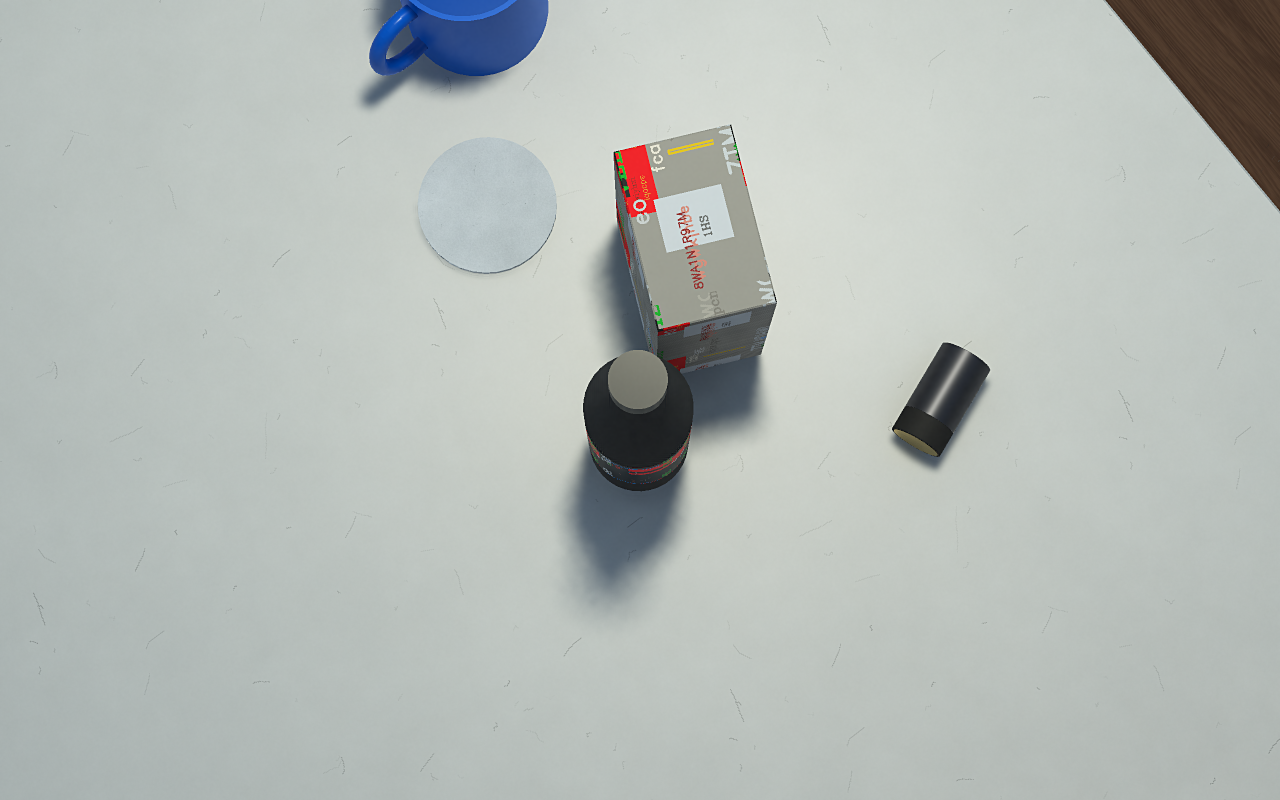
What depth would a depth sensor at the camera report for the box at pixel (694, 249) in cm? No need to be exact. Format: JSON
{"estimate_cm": 114}
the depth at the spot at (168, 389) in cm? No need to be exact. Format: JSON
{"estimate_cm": 129}
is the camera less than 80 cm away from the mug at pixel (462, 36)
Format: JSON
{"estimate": false}
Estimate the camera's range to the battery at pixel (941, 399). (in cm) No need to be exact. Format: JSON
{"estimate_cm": 125}
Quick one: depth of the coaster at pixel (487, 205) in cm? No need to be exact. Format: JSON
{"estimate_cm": 130}
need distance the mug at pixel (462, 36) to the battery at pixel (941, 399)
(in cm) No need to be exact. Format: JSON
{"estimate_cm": 35}
